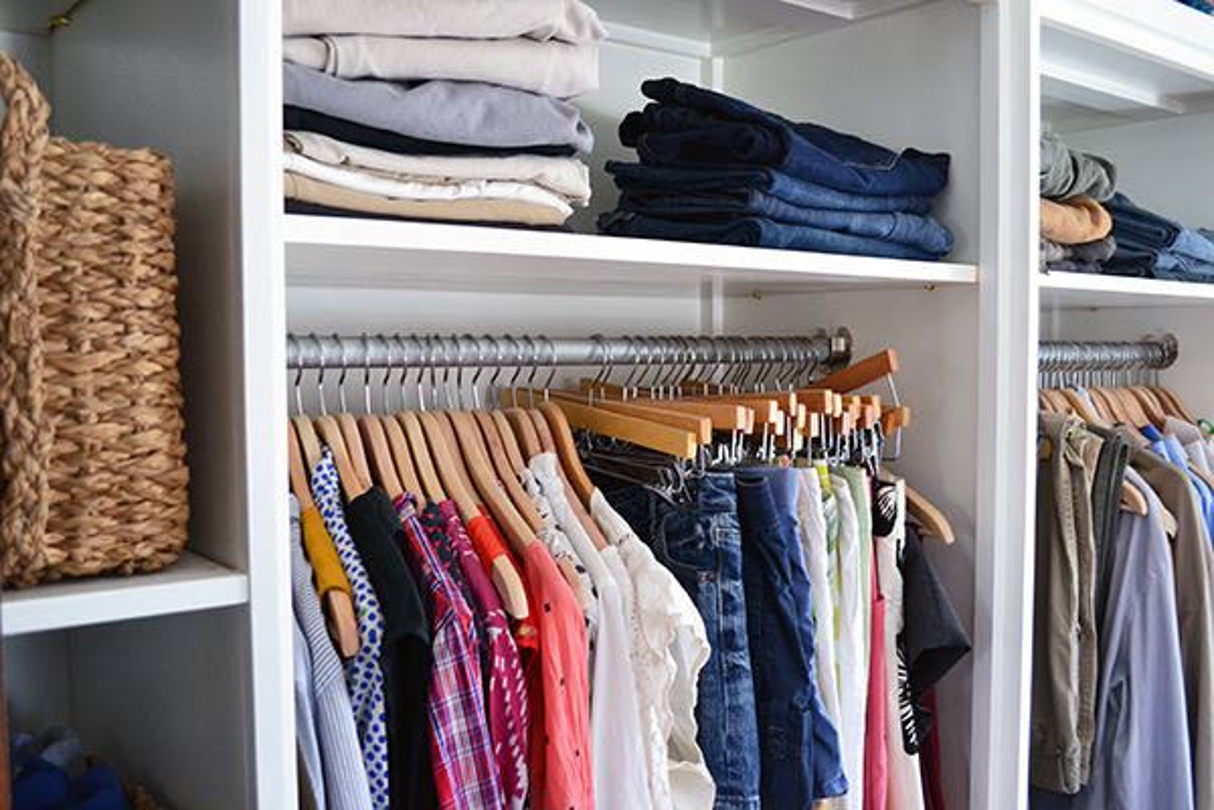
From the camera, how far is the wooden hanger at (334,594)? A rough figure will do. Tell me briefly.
2.0 meters, roughly.
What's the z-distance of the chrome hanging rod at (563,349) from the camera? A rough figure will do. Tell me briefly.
2.5 meters from the camera.
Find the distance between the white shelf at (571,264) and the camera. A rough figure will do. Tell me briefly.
Roughly 2.2 meters from the viewpoint.
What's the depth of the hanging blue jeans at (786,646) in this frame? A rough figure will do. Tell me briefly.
That's 2.3 meters.
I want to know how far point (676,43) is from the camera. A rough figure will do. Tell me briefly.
Looks like 2.9 meters.
